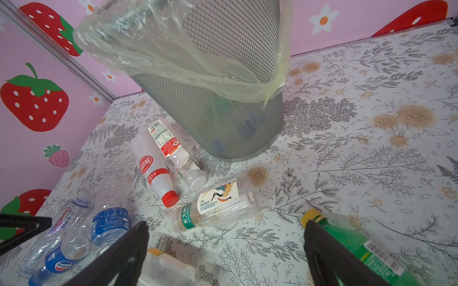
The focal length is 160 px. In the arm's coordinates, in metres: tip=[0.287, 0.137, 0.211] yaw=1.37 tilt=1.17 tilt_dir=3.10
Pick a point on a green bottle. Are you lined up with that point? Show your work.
Green bottle: pixel (359, 249)
Spot straight below the gripper: (272, 256)
Gap right in the image ≈ 0.100 m
Gap up in the image ≈ -0.002 m
Image right, in the arm's axes = (cos(yaw), sin(yaw)) = (cos(1.37), sin(1.37)) = (0.199, 0.980)
Image up, in the arm's axes = (-sin(yaw), cos(yaw)) = (-0.980, 0.199)
Move = gap right · image right + gap up · image up = 0.100 · (0.199, 0.980) + (-0.002) · (-0.980, 0.199) = (0.022, 0.098) m
Target = tip + move = (0.287, 0.137) + (0.022, 0.098) = (0.309, 0.235) m
Length of the move = √(0.022² + 0.098²) = 0.100 m
Lined up (within 0.02 m)? 0.100 ≥ 0.02, so no
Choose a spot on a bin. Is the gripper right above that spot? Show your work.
Bin: pixel (223, 116)
Spot straight below the gripper: (272, 256)
Gap right in the image ≈ -0.022 m
Gap up in the image ≈ 0.149 m
Image right, in the arm's axes = (cos(yaw), sin(yaw)) = (cos(1.37), sin(1.37)) = (0.199, 0.980)
Image up, in the arm's axes = (-sin(yaw), cos(yaw)) = (-0.980, 0.199)
Move = gap right · image right + gap up · image up = -0.022 · (0.199, 0.980) + 0.149 · (-0.980, 0.199) = (-0.150, 0.008) m
Target = tip + move = (0.287, 0.137) + (-0.150, 0.008) = (0.137, 0.145) m
Length of the move = √((-0.150)² + 0.008²) = 0.150 m
Lined up (within 0.02 m)? 0.150 ≥ 0.02, so no
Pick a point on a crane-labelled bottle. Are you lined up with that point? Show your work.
Crane-labelled bottle: pixel (217, 200)
Spot straight below the gripper: (272, 256)
Gap right in the image ≈ -0.064 m
Gap up in the image ≈ 0.067 m
Image right, in the arm's axes = (cos(yaw), sin(yaw)) = (cos(1.37), sin(1.37)) = (0.199, 0.980)
Image up, in the arm's axes = (-sin(yaw), cos(yaw)) = (-0.980, 0.199)
Move = gap right · image right + gap up · image up = -0.064 · (0.199, 0.980) + 0.067 · (-0.980, 0.199) = (-0.078, -0.049) m
Target = tip + move = (0.287, 0.137) + (-0.078, -0.049) = (0.209, 0.088) m
Length of the move = √((-0.078)² + (-0.049)²) = 0.092 m
Lined up (within 0.02 m)? 0.092 ≥ 0.02, so no
